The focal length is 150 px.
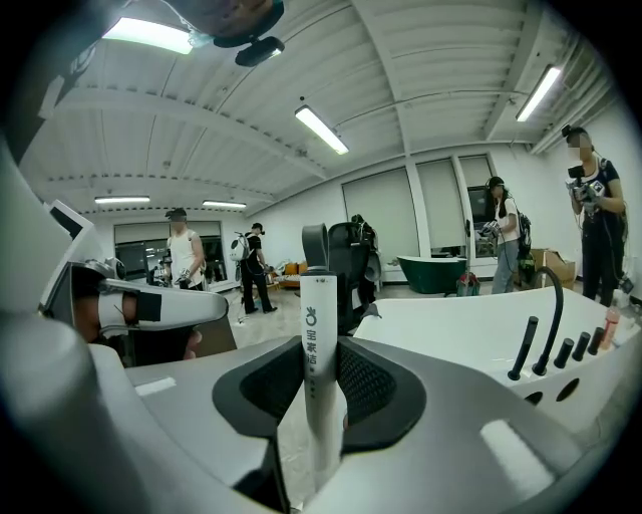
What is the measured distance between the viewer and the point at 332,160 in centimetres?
281.6

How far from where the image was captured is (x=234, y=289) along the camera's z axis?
4723 millimetres

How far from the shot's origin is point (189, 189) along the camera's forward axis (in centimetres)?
233.7

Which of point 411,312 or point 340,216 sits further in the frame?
point 340,216

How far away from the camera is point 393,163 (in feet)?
8.881

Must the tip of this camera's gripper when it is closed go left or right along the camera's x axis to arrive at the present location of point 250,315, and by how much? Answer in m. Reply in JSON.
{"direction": "left", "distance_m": 1.221}

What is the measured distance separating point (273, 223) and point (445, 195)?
4.584m

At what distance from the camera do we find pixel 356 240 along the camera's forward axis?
3.477ft

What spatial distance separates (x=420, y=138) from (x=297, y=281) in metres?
3.973

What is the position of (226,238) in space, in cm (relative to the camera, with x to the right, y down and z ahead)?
(-315.9, -68.5, 451.2)

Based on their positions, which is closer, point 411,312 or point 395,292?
point 411,312

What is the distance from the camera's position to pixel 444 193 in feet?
7.710

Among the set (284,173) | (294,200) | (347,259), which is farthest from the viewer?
(294,200)

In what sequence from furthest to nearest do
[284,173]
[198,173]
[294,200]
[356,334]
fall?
1. [294,200]
2. [284,173]
3. [198,173]
4. [356,334]

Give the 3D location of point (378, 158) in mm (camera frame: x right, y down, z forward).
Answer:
(1147, -2039, 2627)

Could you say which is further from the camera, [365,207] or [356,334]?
[365,207]

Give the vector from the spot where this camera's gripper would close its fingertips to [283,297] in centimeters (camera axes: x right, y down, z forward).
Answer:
(-85.7, 81.5, 319.5)

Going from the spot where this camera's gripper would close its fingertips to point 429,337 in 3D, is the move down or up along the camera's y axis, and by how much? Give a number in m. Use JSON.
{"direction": "down", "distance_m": 0.396}

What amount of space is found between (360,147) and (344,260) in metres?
2.603

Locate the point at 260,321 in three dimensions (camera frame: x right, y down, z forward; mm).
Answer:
(-938, 956, 2128)

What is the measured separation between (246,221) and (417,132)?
539.4 centimetres

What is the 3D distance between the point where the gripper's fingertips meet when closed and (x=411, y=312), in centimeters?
96.7

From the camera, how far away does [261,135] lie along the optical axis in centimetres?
173.5

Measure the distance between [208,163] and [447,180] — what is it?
14.670ft

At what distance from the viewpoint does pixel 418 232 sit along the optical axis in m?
2.672

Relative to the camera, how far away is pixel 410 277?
2350 millimetres

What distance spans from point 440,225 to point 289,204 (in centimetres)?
382.3
